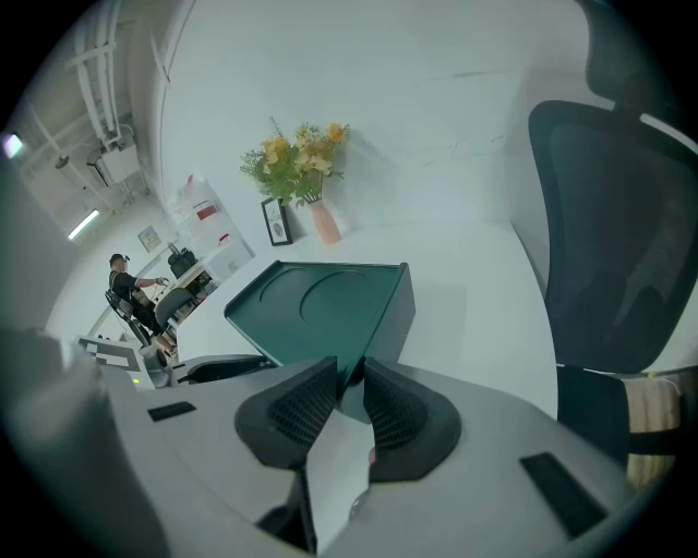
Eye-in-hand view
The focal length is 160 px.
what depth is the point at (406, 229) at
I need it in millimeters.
396
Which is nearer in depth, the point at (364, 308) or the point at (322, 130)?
point at (364, 308)
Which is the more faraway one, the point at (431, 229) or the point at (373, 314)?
point at (431, 229)
